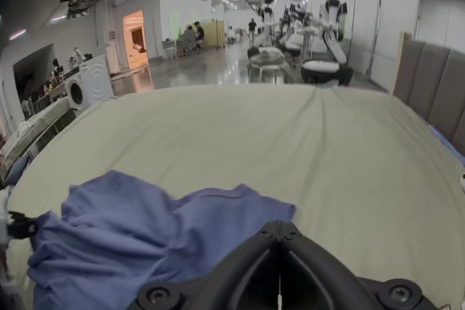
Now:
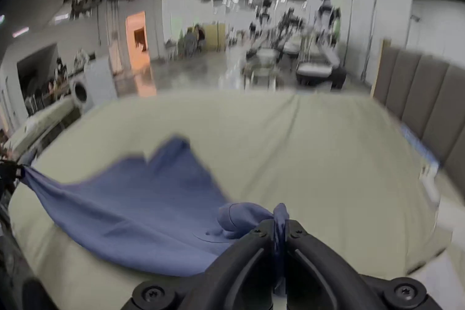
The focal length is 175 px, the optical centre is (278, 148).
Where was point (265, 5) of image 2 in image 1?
[267, 1]
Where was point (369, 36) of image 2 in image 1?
[375, 32]
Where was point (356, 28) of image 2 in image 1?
[360, 24]
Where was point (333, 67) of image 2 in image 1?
[340, 63]
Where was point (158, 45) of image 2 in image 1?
[156, 43]
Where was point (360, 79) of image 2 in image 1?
[365, 76]
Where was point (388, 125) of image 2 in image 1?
[417, 125]
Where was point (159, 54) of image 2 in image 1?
[157, 53]
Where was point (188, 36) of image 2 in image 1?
[186, 35]
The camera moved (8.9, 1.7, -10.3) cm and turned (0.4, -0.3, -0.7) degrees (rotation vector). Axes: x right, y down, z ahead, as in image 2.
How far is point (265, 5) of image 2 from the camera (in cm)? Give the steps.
In image 1: (267, 1)
Lens distortion: too large to triangulate
Depth by eye ≈ 289.3 cm
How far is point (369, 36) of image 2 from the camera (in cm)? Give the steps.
In image 1: (375, 32)
Lens distortion: too large to triangulate
Depth by eye ≈ 248.8 cm
